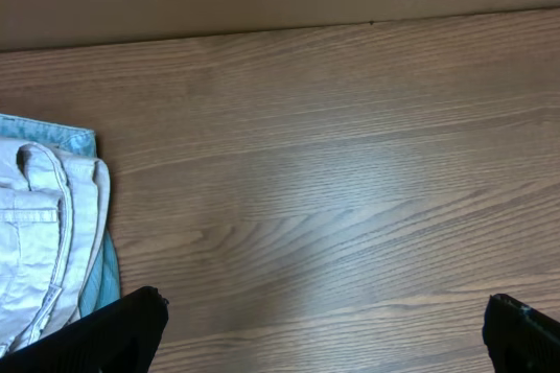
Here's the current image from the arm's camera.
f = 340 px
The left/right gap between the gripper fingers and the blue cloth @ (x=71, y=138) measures 28.0 cm to the left.
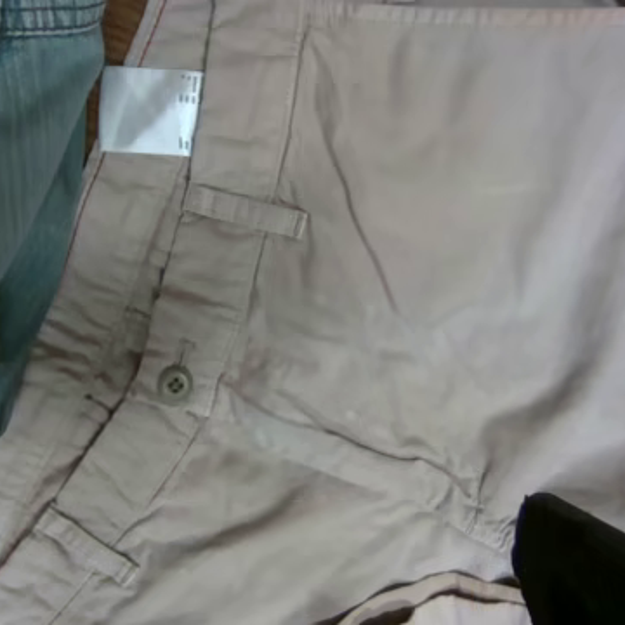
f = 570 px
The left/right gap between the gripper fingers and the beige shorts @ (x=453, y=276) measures 10.1 cm to the right.
